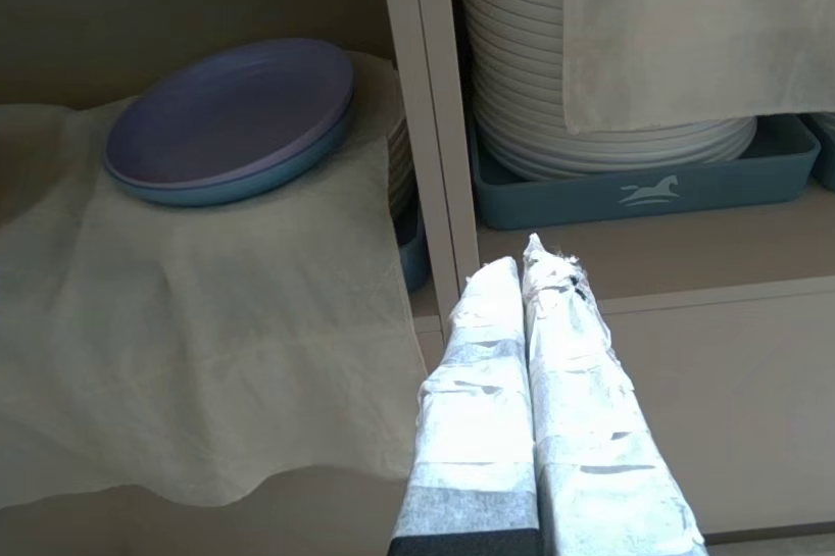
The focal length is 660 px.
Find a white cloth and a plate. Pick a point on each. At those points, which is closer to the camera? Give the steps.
White cloth: at (99, 341), depth ≈ 45.3 cm
Plate: at (244, 109), depth ≈ 52.5 cm
Compare the depths: 45.3 < 52.5
Closer to the camera: white cloth
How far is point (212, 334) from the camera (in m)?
0.453
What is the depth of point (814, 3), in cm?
40.7
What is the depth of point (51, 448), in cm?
49.0
